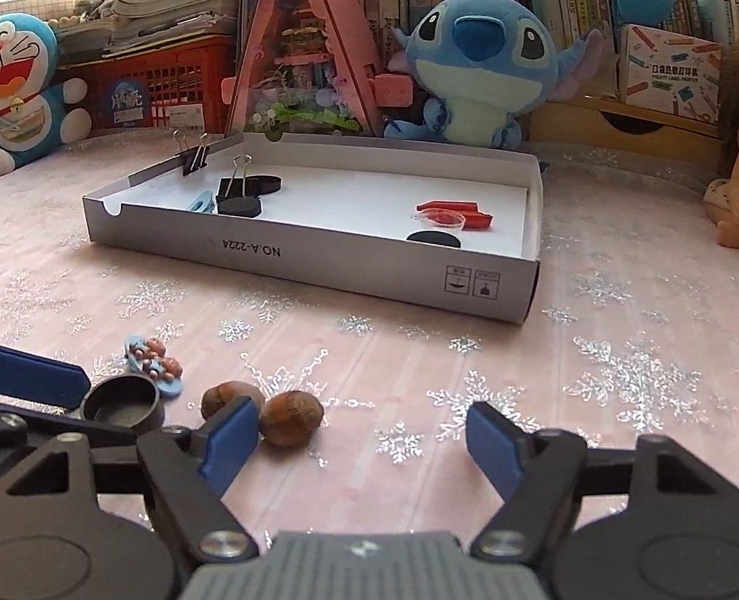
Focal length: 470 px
From where the camera is, is the box at (308, 252) the more distant one compared to point (437, 171)?
1. No 2. Yes
1. No
quick q: point (268, 382) farther from cam than the blue cat toy at (15, 81)?
1. No 2. Yes
1. No
Not the pixel distance, the real one: how far is the blue cat toy at (15, 81) from the box at (308, 252)?
1. 1.04m 2. 0.35m 3. 0.60m 4. 1.80m
3. 0.60m
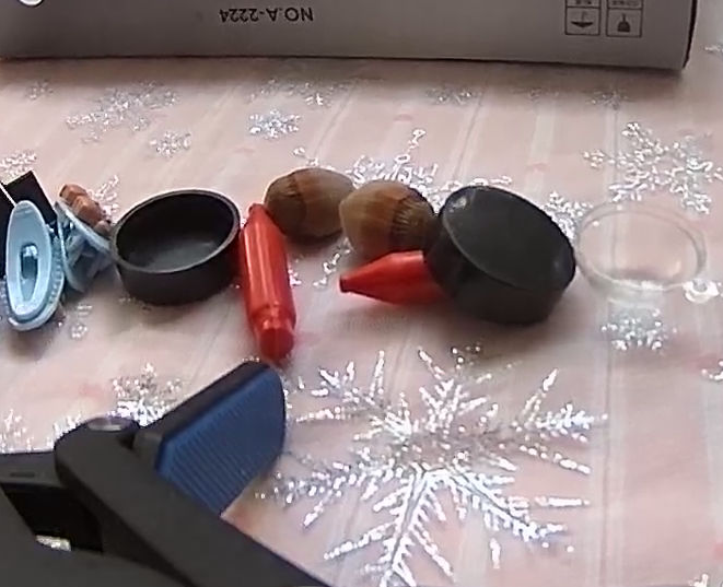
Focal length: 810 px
From where the camera is, is the black cap at (175, 243) the more distant one compared to point (579, 398)?
1. Yes 2. No
1. Yes
quick q: point (423, 14) farther from cam than the black puck at (503, 256)?
1. Yes 2. No
1. Yes
Not the pixel distance, the real one: how far is point (478, 370) from the black cap at (175, 243)?
1. 0.16m 2. 0.05m 3. 0.02m 4. 0.09m
4. 0.09m
